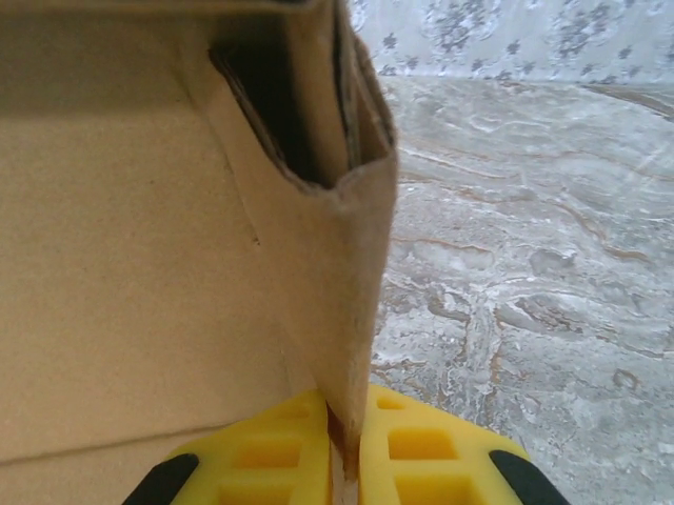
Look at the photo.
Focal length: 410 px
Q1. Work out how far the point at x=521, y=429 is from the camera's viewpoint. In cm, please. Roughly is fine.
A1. Maybe 21 cm.

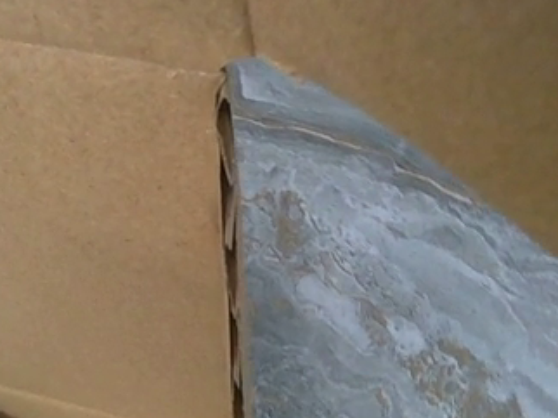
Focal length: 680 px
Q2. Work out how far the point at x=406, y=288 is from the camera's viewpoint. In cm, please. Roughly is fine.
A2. Maybe 28 cm.

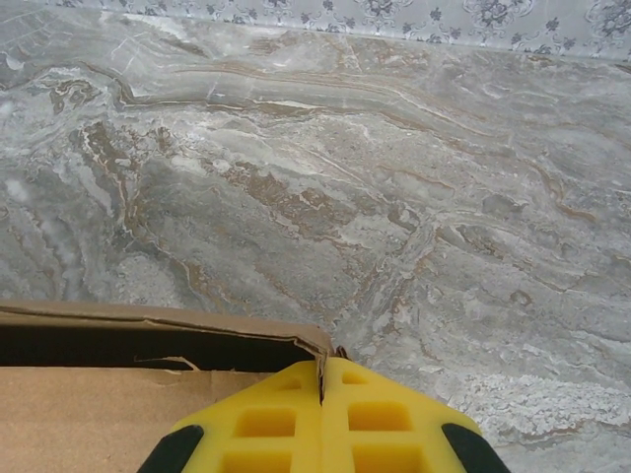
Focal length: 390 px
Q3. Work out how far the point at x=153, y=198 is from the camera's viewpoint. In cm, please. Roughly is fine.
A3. Maybe 33 cm.

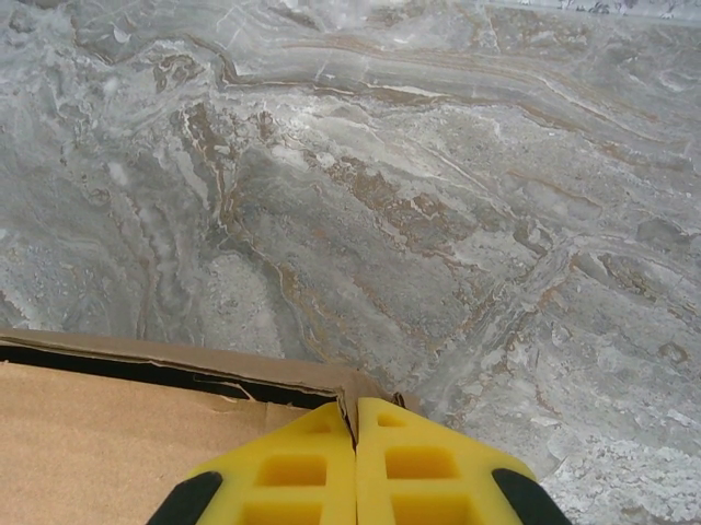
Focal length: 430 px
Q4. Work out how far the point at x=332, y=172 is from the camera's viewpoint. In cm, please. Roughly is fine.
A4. Maybe 34 cm.

